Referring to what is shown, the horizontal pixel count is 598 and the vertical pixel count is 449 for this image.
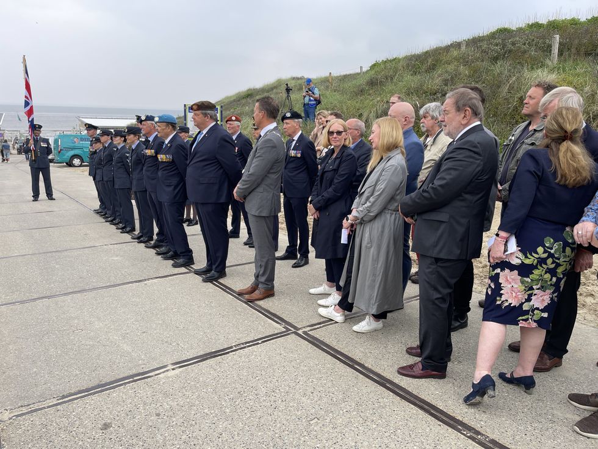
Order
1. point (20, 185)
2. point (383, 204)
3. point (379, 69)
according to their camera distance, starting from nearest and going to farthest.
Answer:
1. point (383, 204)
2. point (20, 185)
3. point (379, 69)

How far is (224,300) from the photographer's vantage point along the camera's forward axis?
14.7ft

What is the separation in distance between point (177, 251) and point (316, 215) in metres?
2.38

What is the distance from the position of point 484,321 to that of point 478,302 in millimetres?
1891

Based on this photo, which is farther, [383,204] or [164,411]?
[383,204]

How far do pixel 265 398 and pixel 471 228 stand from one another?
1.68 m

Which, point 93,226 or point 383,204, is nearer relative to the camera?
point 383,204

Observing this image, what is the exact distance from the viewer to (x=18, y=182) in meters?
16.2

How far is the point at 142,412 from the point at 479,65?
49.6 ft

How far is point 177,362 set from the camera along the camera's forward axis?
321cm

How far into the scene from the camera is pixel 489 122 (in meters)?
11.5

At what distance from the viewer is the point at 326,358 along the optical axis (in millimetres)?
3275

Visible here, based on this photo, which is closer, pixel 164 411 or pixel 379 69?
pixel 164 411

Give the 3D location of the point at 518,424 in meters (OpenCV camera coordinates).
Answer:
(1.25, 1.13, 2.51)

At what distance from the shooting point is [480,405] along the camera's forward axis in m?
2.69

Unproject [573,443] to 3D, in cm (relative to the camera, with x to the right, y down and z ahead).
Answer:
(146, 117, 235)

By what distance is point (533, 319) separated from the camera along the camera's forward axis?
263 cm

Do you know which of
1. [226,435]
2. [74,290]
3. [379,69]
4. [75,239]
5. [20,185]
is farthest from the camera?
[379,69]

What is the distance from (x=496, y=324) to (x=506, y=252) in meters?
0.44

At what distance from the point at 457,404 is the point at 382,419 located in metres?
0.51

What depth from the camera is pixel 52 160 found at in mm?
27547

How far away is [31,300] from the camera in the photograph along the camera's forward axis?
4516 millimetres

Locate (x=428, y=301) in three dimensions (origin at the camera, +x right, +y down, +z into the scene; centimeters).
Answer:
(85, 51, 289)
